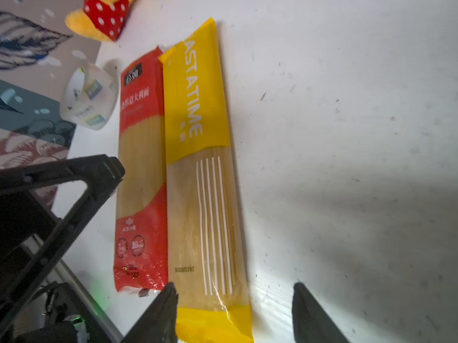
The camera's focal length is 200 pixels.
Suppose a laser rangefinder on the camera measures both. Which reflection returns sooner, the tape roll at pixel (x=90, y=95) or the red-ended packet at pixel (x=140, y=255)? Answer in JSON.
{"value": "the red-ended packet"}

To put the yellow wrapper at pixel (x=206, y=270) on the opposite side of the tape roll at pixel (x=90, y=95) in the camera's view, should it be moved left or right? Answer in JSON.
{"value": "left"}

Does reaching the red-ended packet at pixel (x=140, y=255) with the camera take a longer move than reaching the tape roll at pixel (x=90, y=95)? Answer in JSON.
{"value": "no"}

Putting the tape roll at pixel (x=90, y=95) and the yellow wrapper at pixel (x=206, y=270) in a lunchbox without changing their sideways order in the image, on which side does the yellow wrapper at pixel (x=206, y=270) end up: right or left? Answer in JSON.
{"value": "right"}

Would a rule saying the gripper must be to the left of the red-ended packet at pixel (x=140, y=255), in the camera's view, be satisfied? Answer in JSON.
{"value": "no"}

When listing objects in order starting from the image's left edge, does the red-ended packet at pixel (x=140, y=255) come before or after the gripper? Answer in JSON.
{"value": "before"}

